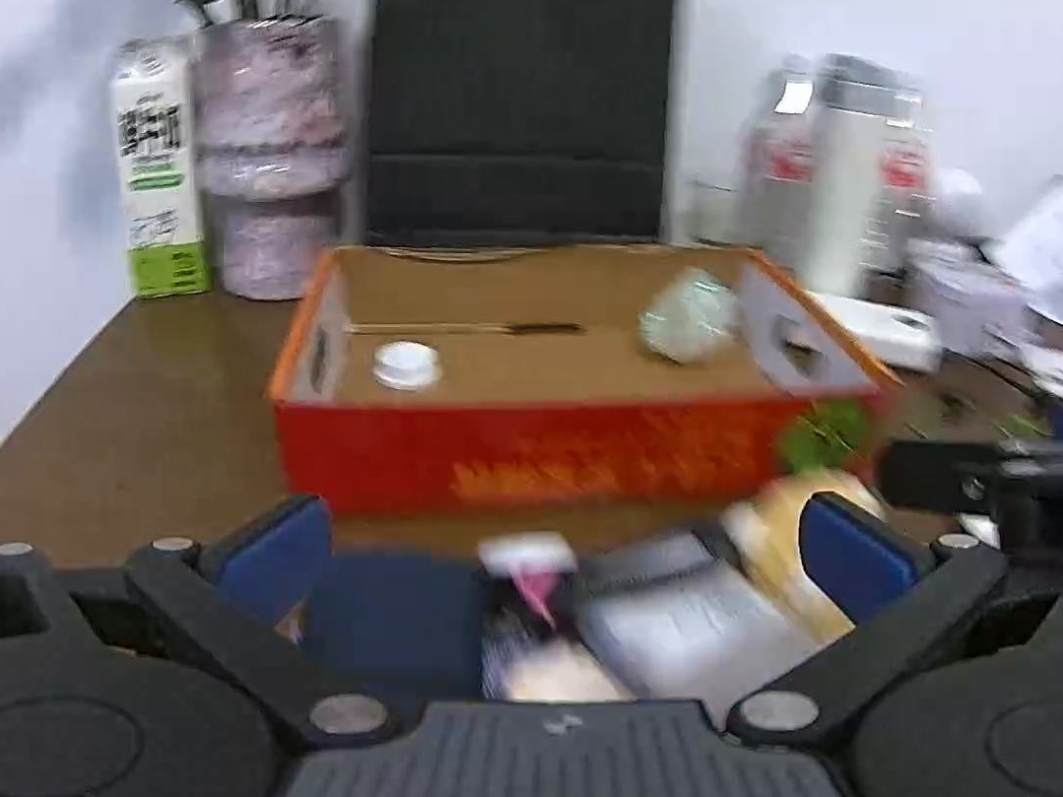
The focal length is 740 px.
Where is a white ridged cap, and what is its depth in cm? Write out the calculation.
Pixel: (405, 365)
Opposite edges: (372, 365), (439, 365)
Size in the image = 439 - 372 = 67 px
Physical size ≈ 4.6 cm
Distance from the camera = focal length × physical size / size in the image = 740 × 4.6 / 67 = 50.8 cm
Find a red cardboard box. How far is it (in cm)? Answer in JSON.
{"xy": [573, 456], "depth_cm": 36.1}
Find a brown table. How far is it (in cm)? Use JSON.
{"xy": [109, 446], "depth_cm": 39.5}
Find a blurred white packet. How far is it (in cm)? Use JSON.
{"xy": [672, 619], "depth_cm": 25.7}
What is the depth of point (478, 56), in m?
0.559
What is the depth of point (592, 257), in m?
0.560
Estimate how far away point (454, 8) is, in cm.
54.3
